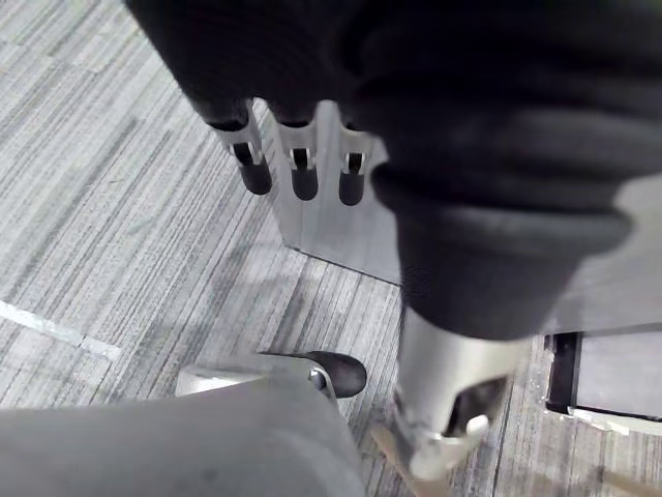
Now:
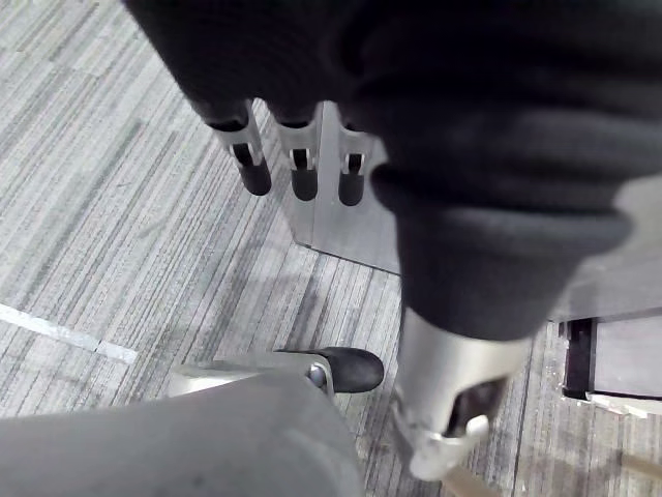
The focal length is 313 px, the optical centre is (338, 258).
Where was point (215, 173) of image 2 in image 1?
[208, 173]
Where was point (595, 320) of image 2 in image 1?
[580, 334]
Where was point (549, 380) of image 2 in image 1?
[533, 393]
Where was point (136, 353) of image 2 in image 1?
[119, 350]
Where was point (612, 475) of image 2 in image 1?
[593, 491]
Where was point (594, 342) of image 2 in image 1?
[578, 356]
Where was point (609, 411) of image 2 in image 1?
[592, 426]
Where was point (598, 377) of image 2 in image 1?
[581, 392]
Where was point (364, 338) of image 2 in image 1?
[349, 343]
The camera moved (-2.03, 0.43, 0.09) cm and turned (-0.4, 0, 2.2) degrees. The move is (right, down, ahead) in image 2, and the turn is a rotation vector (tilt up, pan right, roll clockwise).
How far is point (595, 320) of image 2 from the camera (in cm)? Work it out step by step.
Same point in image 1: (580, 334)
Lens distortion: small
With the camera's turn undone = (580, 334) rotated by (0.4, 0, -2.2) degrees = (582, 322)
Disparity in x = 582 - 595 = -13 px
Pixels from centre = 582 - 338 = 244 px
Depth = (focal length · move right - pixels from centre · move ahead) / disparity = (313 · (-2.03) - 244 · 0.09) / (-13) = (-635.39 - 21.96) / (-13) = -657.35 / (-13) = 50.6 cm
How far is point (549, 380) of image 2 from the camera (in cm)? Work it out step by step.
Same point in image 1: (533, 393)
Lens distortion: small
With the camera's turn undone = (533, 393) rotated by (0.4, 0, -2.2) degrees = (537, 383)
Disparity in x = 537 - 549 = -12 px
Pixels from centre = 537 - 338 = 199 px
Depth = (focal length · move right - pixels from centre · move ahead) / disparity = (313 · (-2.03) - 199 · 0.09) / (-12) = (-635.39 - 17.91) / (-12) = -653.3 / (-12) = 54.4 cm
